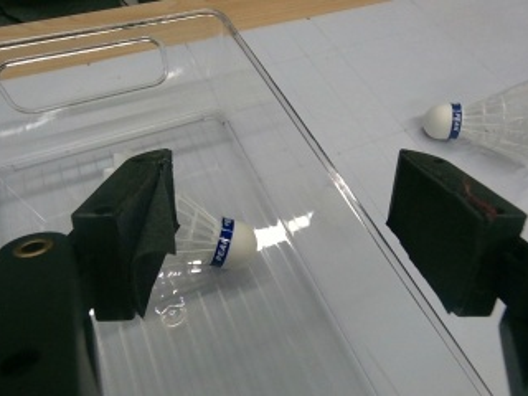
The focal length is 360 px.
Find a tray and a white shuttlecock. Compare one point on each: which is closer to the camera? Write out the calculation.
Tray: pixel (312, 322), depth ≈ 18.9 cm
White shuttlecock: pixel (509, 122), depth ≈ 23.2 cm
Depths: 18.9 < 23.2
Answer: tray
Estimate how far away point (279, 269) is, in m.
0.203
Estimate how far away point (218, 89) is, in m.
0.276
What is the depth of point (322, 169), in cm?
15.1
